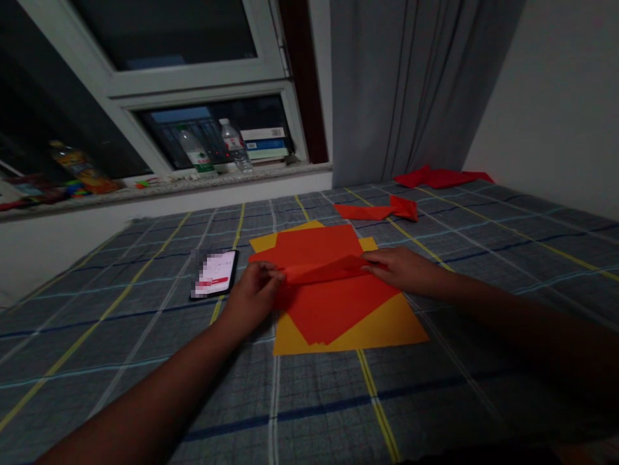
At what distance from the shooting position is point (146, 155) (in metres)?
0.809

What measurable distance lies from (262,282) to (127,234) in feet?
2.288

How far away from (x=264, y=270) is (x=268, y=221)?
1.168ft

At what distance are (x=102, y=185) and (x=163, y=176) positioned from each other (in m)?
0.189

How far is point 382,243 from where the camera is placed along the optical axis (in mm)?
474

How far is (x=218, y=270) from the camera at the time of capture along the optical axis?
0.466 m

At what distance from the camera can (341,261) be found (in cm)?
34.3

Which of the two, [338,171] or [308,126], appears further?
[338,171]

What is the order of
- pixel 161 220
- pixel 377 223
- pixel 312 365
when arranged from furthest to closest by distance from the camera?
pixel 161 220 > pixel 377 223 > pixel 312 365

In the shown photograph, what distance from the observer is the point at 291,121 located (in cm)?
81.5

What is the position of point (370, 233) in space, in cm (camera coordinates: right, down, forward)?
(15.7, 0.5, 52.1)

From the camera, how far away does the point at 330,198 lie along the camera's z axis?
778 mm

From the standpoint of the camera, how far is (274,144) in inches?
31.22

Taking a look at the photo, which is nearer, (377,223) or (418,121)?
(377,223)

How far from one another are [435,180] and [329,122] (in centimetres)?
46.9

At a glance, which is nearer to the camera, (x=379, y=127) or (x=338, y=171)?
(x=379, y=127)

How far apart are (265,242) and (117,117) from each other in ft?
2.491

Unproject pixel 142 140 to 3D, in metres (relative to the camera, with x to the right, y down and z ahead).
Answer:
(-0.602, -0.441, 0.778)

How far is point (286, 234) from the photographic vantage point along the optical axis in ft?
1.927

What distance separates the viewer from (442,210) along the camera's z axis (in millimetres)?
575

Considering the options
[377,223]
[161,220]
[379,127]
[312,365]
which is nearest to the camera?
[312,365]

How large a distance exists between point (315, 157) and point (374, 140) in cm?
22.7

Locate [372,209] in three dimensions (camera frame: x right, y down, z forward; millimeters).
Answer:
(186, -91, 602)
